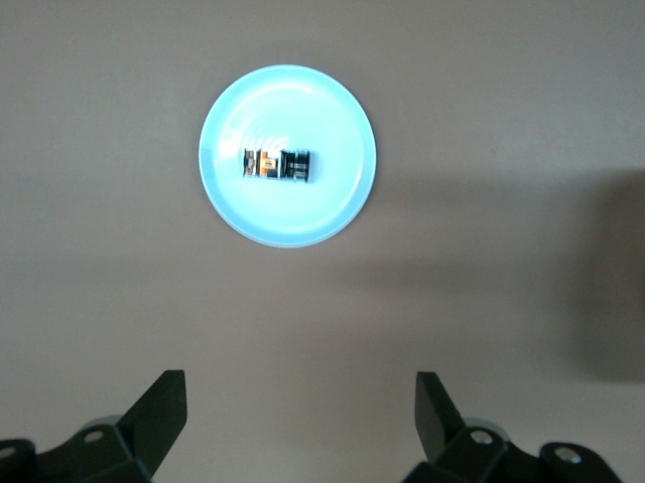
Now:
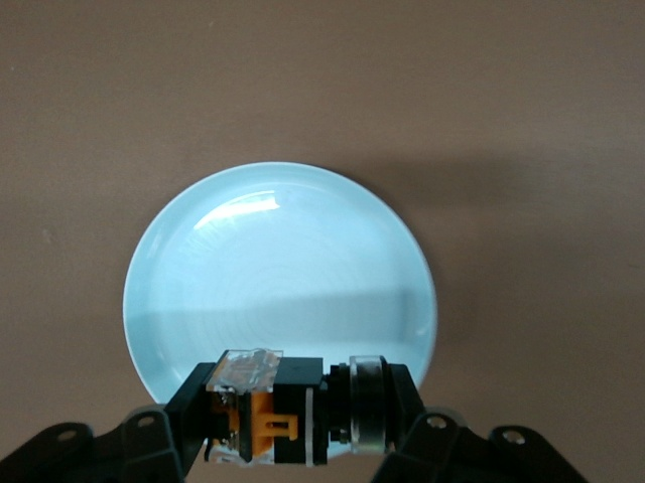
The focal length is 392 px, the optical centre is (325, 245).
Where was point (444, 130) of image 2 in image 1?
[391, 60]
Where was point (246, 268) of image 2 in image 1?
[270, 130]
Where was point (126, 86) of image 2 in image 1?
[209, 15]
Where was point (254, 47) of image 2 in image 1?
[286, 0]
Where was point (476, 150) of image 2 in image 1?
[408, 73]
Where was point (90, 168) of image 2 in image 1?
[183, 63]
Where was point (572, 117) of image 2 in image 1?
[464, 59]
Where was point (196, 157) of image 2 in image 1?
[246, 62]
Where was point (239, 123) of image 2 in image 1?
[273, 44]
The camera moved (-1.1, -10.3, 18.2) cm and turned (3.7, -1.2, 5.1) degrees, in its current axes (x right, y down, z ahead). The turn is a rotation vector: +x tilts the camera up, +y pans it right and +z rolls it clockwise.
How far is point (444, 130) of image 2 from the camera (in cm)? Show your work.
Match in image 1: (391, 60)
Lens distortion: small
Corrected for the turn = (391, 60) rotated by (-3.7, 1.2, -5.1) degrees = (382, 84)
Parallax in x = 382 - 444 = -62 px
Pixels from centre = 382 - 325 = 57 px
Depth = (focal length * move right - pixels from centre * move ahead) / parallax = (392 * (-1.1) - 57 * 18.2) / (-62) = (-431.2 - 1037.4) / (-62) = -1468.6 / (-62) = 23.7 cm
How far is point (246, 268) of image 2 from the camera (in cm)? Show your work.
Match in image 1: (270, 130)
Lens distortion: small
Corrected for the turn = (270, 130) rotated by (-3.7, 1.2, -5.1) degrees = (270, 162)
Parallax in y = 162 - 268 = -106 px
Pixels from centre = 162 - 245 = -83 px
Depth = (focal length * move down - pixels from centre * move ahead) / parallax = (392 * (-10.3) - (-83) * 18.2) / (-106) = (-4037.6 - (-1510.6)) / (-106) = -2527 / (-106) = 23.8 cm
